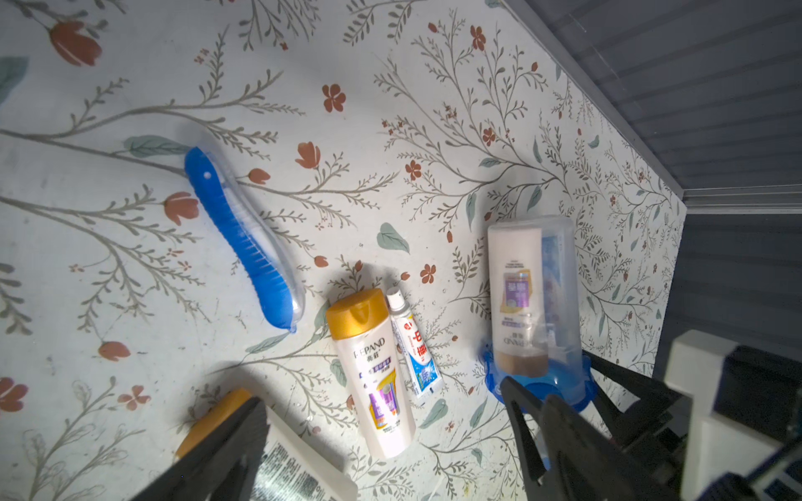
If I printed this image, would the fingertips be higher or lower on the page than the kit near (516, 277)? In the image, the fingertips appear lower than the kit near (516, 277).
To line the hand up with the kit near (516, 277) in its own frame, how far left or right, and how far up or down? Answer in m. Shift 0.09m right and 0.03m down.
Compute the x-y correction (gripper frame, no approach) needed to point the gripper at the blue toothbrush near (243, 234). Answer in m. Move 0.08m left and 0.03m up.
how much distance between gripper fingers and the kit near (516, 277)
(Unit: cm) 16cm away.
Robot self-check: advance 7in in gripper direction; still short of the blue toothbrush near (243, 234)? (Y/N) N
